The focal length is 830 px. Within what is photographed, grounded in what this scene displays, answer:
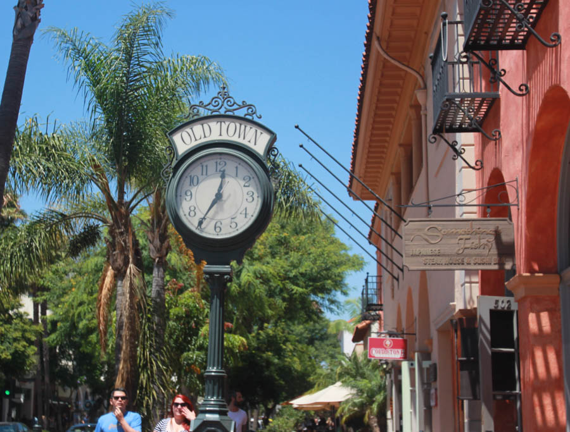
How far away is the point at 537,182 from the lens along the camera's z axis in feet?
25.8

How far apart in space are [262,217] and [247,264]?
2268 cm

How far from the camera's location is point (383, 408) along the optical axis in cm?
3038

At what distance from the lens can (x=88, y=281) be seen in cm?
2822

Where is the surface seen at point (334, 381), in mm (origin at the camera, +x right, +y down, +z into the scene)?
(2381, 8019, 40375)

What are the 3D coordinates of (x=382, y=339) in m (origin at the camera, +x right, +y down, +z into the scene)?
(2.25, 2.88, 19.30)

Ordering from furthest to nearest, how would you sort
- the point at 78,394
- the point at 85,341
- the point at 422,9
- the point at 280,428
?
the point at 78,394 → the point at 280,428 → the point at 85,341 → the point at 422,9

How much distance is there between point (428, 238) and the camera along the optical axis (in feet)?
26.7

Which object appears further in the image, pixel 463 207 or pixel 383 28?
pixel 383 28

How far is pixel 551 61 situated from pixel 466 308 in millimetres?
4571

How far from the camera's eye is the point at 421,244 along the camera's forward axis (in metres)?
8.11

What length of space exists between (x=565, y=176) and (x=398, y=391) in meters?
16.9

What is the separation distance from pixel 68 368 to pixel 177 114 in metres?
39.3

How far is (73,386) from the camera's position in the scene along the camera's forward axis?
2094 inches

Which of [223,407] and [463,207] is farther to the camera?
[463,207]

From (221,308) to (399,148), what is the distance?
1428 cm

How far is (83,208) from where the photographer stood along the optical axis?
17.0 m

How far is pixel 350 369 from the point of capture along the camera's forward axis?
32.6 m

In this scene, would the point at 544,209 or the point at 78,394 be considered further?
the point at 78,394

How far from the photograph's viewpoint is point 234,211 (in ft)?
21.6

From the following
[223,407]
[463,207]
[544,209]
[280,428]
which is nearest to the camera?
[223,407]

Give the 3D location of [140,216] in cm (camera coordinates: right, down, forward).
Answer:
(-528, 2, 3052)

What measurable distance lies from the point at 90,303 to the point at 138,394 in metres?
13.9
